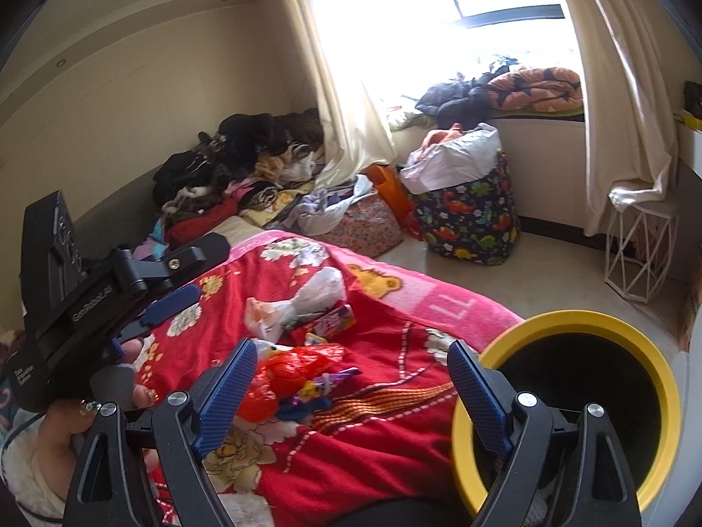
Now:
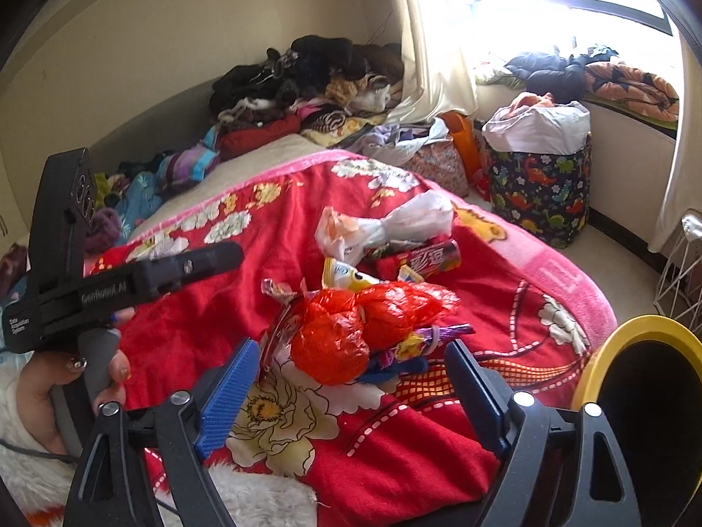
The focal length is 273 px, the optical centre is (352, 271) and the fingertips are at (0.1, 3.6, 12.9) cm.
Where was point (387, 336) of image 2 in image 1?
[288, 386]
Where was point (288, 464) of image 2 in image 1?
[245, 483]
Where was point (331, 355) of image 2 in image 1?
[250, 403]
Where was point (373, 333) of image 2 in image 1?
[277, 385]
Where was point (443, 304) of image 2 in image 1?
[329, 357]
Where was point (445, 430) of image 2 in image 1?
[347, 445]
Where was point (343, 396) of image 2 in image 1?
[272, 431]
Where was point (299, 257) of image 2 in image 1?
[239, 338]
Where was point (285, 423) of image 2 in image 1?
[240, 456]
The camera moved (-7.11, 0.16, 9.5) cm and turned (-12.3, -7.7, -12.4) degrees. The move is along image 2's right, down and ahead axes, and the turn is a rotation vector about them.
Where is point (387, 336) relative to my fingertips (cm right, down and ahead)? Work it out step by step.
Match in image 1: (288, 386)
Lens distortion: too large to triangulate
Estimated depth ≈ 18.7 cm
Right of the camera ≈ 2.5 cm
Down from the camera ≈ 4.6 cm
From the fingertips = (right, down, depth) − fingertips = (2.5, 4.6, 18.7) − (0.1, 3.6, 12.9) = (2.4, 1.0, 5.8) cm
Between the fingers? no
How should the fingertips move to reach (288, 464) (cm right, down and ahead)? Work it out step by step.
Match in image 1: (245, 483)
Lens distortion: too large to triangulate
Estimated depth ≈ 15.9 cm
Right of the camera ≈ -4.7 cm
Down from the camera ≈ 14.2 cm
From the fingertips = (right, down, depth) − fingertips = (-4.7, 14.2, 15.9) − (0.1, 3.6, 12.9) = (-4.8, 10.6, 3.0) cm
Between the fingers? no
